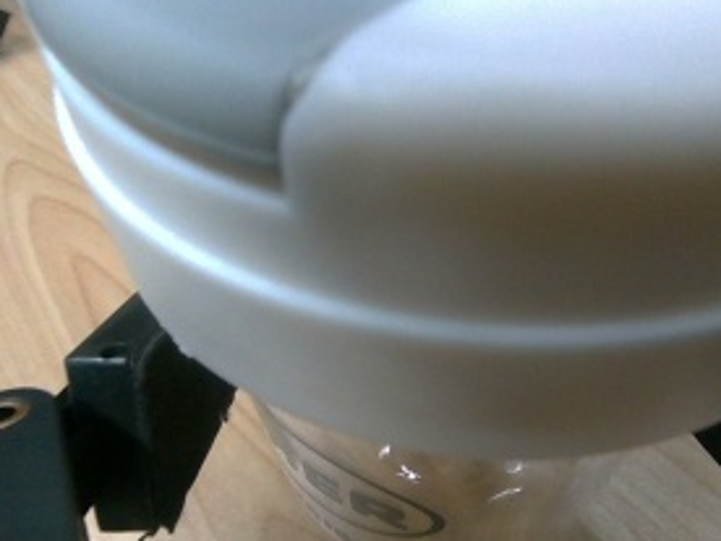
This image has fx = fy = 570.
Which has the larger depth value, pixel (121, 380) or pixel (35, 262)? pixel (35, 262)
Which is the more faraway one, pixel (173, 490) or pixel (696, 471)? pixel (696, 471)
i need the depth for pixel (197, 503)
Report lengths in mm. 131 mm
